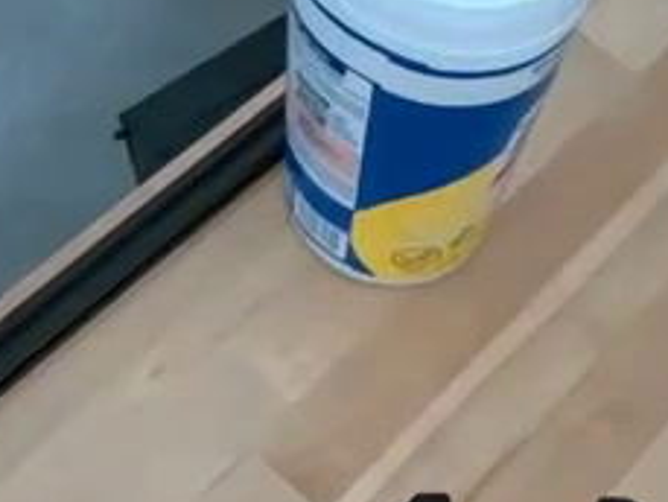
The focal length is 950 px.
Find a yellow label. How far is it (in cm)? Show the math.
Position in the image: (418, 232)
Edges: (360, 257), (489, 210)
Size in the image = sqrt((489 - 360)^2 + (257 - 210)^2) = 137 px
True size ≈ 6.4 cm
Depth = focal length * true size / size in the image = 950 * 6.4 / 137 = 44.4 cm
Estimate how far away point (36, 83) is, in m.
1.464
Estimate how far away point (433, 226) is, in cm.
42.4
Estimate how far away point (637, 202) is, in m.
0.525
